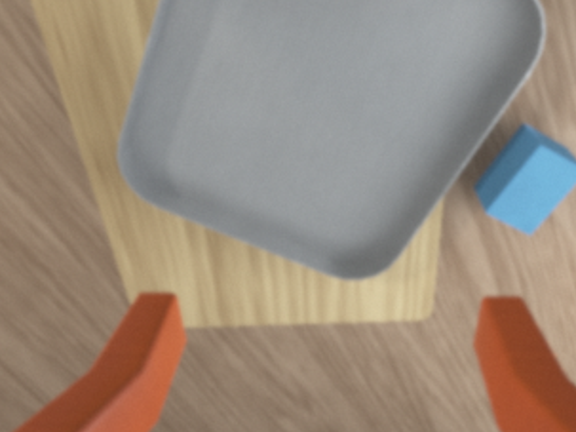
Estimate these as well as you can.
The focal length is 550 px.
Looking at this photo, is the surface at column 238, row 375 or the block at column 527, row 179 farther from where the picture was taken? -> The surface at column 238, row 375.
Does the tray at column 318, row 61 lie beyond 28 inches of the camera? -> Nope.
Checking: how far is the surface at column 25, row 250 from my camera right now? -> Approximately 20.9 inches.
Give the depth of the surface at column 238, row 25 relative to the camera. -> Approximately 16.3 inches.
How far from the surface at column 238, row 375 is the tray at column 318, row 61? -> Approximately 14.0 inches.
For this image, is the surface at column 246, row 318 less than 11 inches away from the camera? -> Nope.
